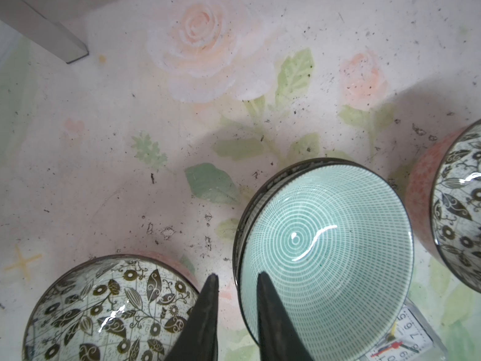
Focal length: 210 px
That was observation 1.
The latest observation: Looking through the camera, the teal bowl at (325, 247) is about 6.5 inches away.
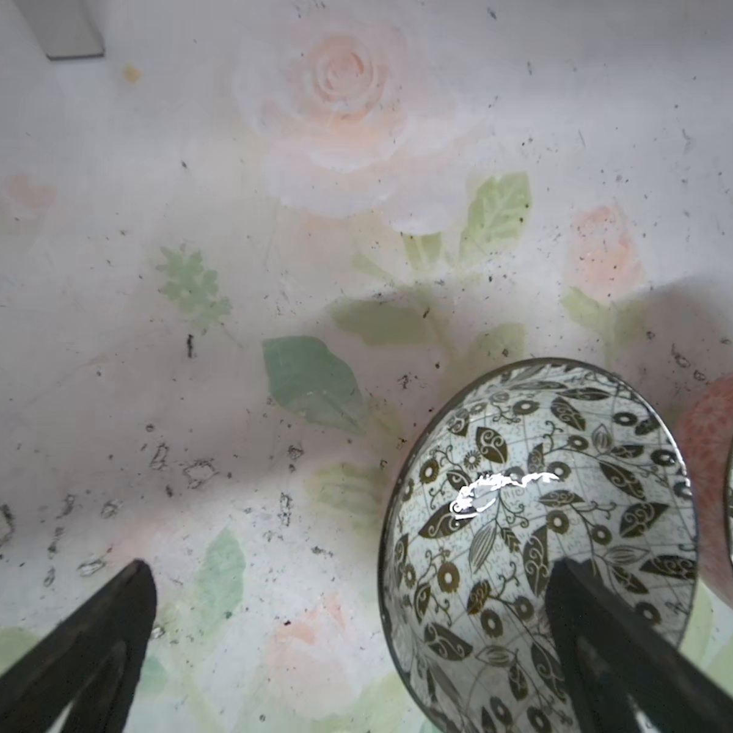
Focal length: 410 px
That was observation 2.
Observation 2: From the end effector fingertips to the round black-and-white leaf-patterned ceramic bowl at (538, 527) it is 4.6 inches.
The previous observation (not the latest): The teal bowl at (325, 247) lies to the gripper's right.
